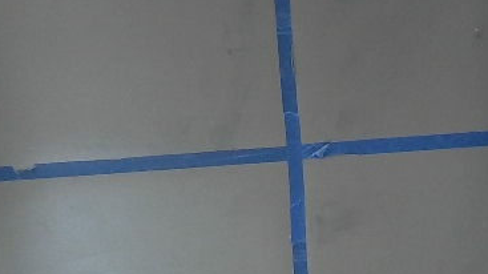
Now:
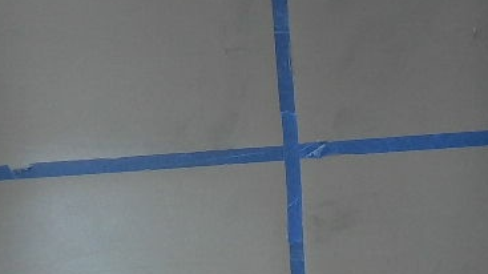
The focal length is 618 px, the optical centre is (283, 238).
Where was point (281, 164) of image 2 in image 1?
[284, 164]
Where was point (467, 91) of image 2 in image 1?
[470, 91]
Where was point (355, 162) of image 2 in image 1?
[358, 163]
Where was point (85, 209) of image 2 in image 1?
[89, 210]
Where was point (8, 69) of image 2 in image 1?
[12, 71]
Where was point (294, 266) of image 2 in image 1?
[297, 267]
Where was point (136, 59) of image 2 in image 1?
[139, 60]
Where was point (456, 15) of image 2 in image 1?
[459, 16]
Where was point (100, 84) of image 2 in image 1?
[103, 85]
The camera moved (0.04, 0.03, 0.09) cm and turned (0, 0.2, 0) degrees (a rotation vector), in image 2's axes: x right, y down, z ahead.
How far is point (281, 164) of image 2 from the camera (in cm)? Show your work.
Same point in image 1: (284, 164)
Lens distortion: small
With the camera's turn undone = (284, 164) rotated by (0, -0.2, 0) degrees = (282, 164)
Shift in x = 282 - 281 = 1 px, too small to triangulate
Estimated depth ≈ 41.6 cm
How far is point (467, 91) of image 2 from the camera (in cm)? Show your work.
Same point in image 1: (470, 91)
Lens distortion: small
With the camera's turn undone = (470, 91) rotated by (0, -0.2, 0) degrees = (468, 91)
Shift in x = 468 - 467 = 1 px, too small to triangulate
Estimated depth ≈ 40.5 cm
